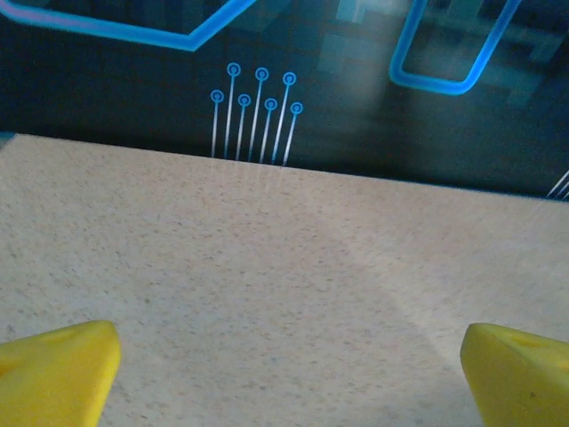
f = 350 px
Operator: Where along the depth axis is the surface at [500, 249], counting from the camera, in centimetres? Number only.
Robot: 47.8
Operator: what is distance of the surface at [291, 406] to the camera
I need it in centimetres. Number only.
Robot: 27.4
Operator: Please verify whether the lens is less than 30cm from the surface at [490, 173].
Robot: no
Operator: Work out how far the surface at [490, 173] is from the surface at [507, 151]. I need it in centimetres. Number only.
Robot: 4.5
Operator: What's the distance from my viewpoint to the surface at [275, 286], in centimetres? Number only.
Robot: 35.8
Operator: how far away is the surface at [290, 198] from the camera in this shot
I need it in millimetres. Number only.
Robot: 471
